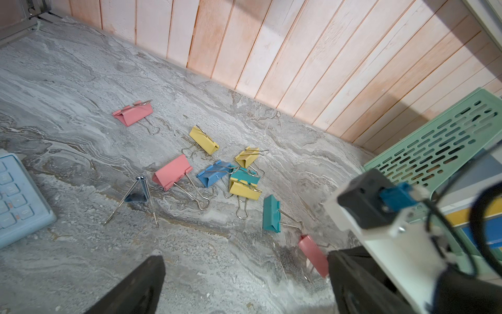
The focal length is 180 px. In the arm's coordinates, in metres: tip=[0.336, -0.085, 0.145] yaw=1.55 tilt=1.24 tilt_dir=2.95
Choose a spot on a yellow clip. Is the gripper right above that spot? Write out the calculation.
Yellow clip: pixel (197, 134)
Going straight down, the gripper lands at: (193, 293)
Error right in the picture ≈ -0.036 m (measured parallel to the ground, though from here the point appears right of the landing spot)
Error up in the picture ≈ 0.203 m
Picture right, in the arm's axes = (cos(yaw), sin(yaw)) = (cos(1.55), sin(1.55)) = (0.021, 1.000)
Picture up, in the arm's axes = (-sin(yaw), cos(yaw)) = (-1.000, 0.021)
Move = error right × picture right + error up × picture up = -0.036 × (0.021, 1.000) + 0.203 × (-1.000, 0.021) = (-0.204, -0.032) m
New position = tip + move = (0.336, -0.085) + (-0.204, -0.032) = (0.132, -0.117) m
Length of the move = √((-0.204)² + (-0.032)²) = 0.206 m
Lined up (within 0.02 m)? 0.206 ≥ 0.02, so no
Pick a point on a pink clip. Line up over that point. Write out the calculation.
Pink clip: pixel (171, 172)
Going straight down, the gripper lands at: (193, 293)
Error right in the picture ≈ -0.056 m
Error up in the picture ≈ 0.120 m
Picture right, in the arm's axes = (cos(yaw), sin(yaw)) = (cos(1.55), sin(1.55)) = (0.021, 1.000)
Picture up, in the arm's axes = (-sin(yaw), cos(yaw)) = (-1.000, 0.021)
Move = error right × picture right + error up × picture up = -0.056 × (0.021, 1.000) + 0.120 × (-1.000, 0.021) = (-0.121, -0.053) m
New position = tip + move = (0.336, -0.085) + (-0.121, -0.053) = (0.215, -0.138) m
Length of the move = √((-0.121)² + (-0.053)²) = 0.132 m
Lined up to begin with (within 0.02 m)? 0.132 ≥ 0.02, so no
